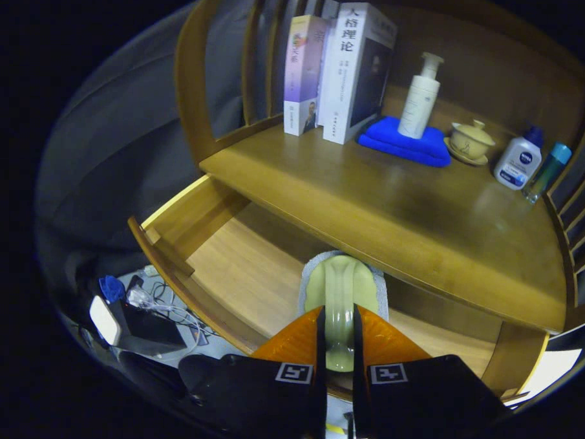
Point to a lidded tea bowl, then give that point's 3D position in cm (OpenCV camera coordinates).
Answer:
[470,141], at (25.7, -14.2, 21.3)

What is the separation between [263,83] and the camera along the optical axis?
0.876 ft

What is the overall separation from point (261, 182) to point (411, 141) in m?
0.208

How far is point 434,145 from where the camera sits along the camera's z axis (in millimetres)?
231

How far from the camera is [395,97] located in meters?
0.312

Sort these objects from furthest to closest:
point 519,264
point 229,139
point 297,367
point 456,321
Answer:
point 229,139, point 456,321, point 519,264, point 297,367

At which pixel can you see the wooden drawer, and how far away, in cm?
[230, 267], 28.6 cm

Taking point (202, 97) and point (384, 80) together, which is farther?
point (384, 80)

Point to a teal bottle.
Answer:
(547, 172)

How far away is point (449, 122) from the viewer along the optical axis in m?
0.278

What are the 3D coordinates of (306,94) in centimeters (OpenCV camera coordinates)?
(0.7, -20.3, 25.1)

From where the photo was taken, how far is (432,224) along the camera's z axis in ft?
0.560

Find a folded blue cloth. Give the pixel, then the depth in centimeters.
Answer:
(408,145), 24.2 centimeters

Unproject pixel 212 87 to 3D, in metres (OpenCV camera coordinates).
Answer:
(-0.325, -0.527, 0.574)

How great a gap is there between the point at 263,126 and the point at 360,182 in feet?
0.686

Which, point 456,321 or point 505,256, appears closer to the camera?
point 505,256

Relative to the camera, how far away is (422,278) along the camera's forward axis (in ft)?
0.440

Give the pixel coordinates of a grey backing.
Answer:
[306,286]

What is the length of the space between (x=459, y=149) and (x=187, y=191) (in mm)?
404

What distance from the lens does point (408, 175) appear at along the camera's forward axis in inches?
8.89

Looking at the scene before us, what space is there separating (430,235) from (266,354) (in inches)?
6.78

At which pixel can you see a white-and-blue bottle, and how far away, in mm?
[518,161], 166 mm

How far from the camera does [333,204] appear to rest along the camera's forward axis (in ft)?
0.649
